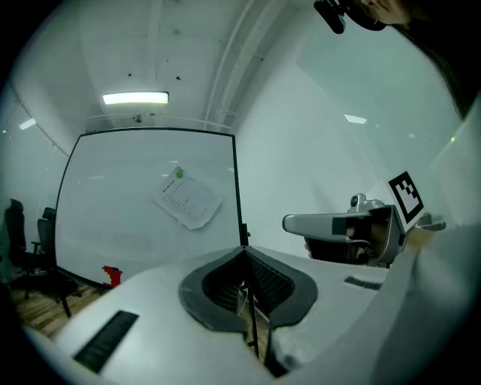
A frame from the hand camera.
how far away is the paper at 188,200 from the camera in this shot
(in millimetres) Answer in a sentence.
The estimated depth of the paper at 188,200 from the camera is 512 millimetres.
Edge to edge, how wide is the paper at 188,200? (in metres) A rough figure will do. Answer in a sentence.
The physical width of the paper at 188,200 comes out to 0.21 metres.
